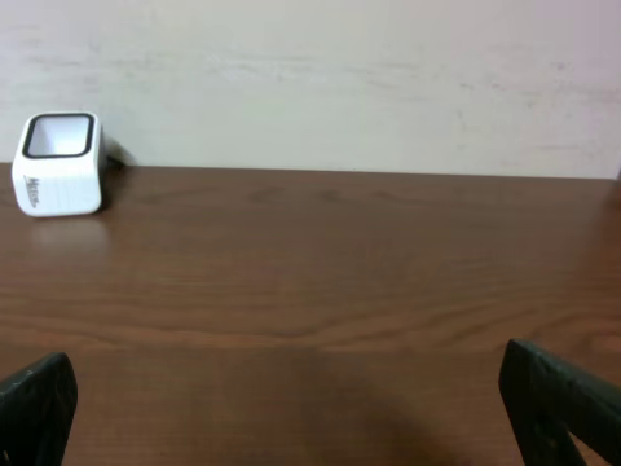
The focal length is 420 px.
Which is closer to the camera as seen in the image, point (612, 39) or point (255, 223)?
point (255, 223)

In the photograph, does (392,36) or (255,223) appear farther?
(392,36)

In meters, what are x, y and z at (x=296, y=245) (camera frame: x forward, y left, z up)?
(0.442, 0.015, -0.013)

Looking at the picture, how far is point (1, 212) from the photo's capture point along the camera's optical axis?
0.455 m

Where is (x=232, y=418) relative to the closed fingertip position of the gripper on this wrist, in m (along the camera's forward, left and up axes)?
(0.169, 0.043, -0.083)

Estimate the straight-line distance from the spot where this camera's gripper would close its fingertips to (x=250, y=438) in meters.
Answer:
0.185

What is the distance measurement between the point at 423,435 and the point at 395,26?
46.6 centimetres

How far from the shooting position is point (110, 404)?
263 millimetres

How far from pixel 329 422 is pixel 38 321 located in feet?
0.787

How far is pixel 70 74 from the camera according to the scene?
525 millimetres

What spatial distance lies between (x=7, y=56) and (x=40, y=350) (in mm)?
424

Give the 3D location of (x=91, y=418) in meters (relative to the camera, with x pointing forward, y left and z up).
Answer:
(0.254, 0.138, -0.117)

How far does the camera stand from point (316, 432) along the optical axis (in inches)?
10.29

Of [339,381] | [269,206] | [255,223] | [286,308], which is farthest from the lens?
[269,206]

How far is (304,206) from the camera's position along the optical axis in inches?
20.42

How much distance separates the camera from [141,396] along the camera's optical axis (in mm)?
271

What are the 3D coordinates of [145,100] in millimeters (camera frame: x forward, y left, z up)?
(550, 223, 179)

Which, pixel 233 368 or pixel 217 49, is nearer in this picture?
pixel 233 368

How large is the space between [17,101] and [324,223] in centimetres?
44.6

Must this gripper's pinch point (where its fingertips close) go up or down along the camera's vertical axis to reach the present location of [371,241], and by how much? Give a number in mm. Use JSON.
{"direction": "up", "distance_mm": 25}

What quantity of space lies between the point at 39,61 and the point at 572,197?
0.732 meters

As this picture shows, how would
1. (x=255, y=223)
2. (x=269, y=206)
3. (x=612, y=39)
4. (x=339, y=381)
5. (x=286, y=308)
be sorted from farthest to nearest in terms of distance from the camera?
(x=612, y=39) > (x=269, y=206) > (x=255, y=223) > (x=286, y=308) > (x=339, y=381)

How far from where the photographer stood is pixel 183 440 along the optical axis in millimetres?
247

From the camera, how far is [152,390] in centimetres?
27.5

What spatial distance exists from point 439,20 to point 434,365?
1.397 feet

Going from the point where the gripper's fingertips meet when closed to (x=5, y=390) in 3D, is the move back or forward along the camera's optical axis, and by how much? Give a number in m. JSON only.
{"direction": "back", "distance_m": 0.025}

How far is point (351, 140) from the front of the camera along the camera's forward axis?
0.600 meters
